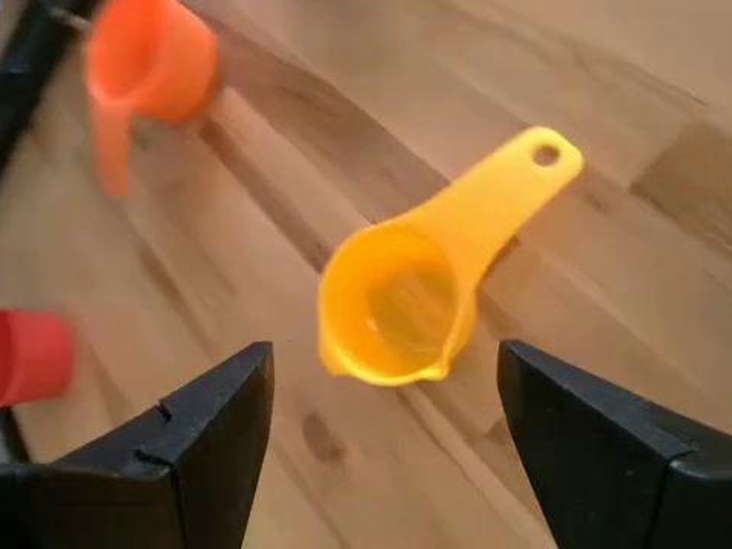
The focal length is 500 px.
Distance from camera to the yellow cup located at (400, 311): does it exceed 0.4 m? (yes/no)
No
I'd like the distance from the camera to the spot at (712, 360).
0.196 m
Compare the depth of the spot at (192, 186) and the spot at (83, 272); which is closer to the camera?
The spot at (192, 186)
How far are the spot at (712, 360) and the yellow cup located at (400, 311) from each other?
0.134 m
How far off is the spot at (339, 119) from whoever took this picture?
0.294 m
